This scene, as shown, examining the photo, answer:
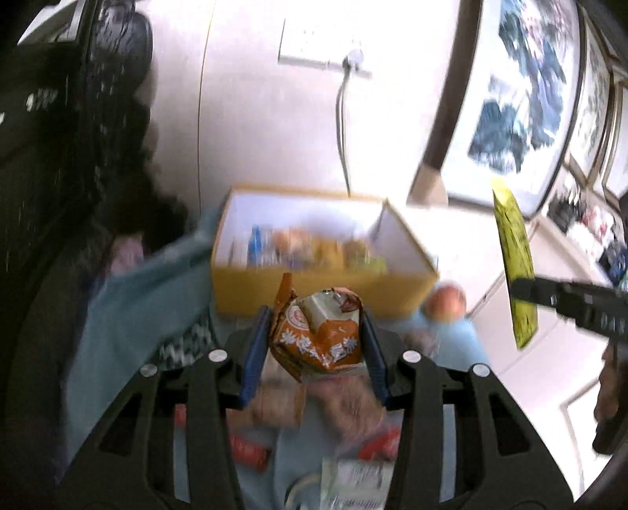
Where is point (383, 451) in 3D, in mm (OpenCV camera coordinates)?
(84, 240, 204)

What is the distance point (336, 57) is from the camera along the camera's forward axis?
318 millimetres

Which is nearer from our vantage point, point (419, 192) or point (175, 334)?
point (175, 334)

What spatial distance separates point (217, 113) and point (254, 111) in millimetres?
68

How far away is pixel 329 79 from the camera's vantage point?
13.77 inches

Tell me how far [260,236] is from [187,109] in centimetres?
28.7

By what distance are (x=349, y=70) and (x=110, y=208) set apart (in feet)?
1.641

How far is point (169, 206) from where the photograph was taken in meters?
0.367

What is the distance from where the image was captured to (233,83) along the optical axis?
0.324 m

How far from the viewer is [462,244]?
70.6 cm

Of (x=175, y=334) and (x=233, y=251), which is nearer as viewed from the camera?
(x=175, y=334)

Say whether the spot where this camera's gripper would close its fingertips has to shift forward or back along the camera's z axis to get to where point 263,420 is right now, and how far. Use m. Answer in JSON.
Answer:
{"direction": "forward", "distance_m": 0.090}

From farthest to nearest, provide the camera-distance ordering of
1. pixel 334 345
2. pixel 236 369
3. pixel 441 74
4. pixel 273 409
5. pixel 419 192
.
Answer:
pixel 419 192 → pixel 441 74 → pixel 273 409 → pixel 334 345 → pixel 236 369

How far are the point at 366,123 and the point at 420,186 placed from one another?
192 mm

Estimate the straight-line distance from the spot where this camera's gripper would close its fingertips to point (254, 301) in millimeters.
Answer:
196

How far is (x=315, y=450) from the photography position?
213 mm

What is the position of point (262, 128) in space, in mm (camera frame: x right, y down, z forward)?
(-91, -219, 390)

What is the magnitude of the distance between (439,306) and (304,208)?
31.8 cm

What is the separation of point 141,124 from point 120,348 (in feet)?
1.108

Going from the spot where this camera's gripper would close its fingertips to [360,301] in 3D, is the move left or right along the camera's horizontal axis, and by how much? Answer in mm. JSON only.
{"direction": "right", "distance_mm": 22}

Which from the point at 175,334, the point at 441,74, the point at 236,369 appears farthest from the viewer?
the point at 441,74

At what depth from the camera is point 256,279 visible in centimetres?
28.0

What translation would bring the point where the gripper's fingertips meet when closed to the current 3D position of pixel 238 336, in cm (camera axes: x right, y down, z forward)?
(-3.0, 0.0, -4.0)

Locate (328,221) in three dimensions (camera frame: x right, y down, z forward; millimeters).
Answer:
(33, -60, 507)

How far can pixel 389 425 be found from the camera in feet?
0.754

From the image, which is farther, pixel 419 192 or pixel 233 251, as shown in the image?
pixel 419 192

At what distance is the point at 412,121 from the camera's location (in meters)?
0.422
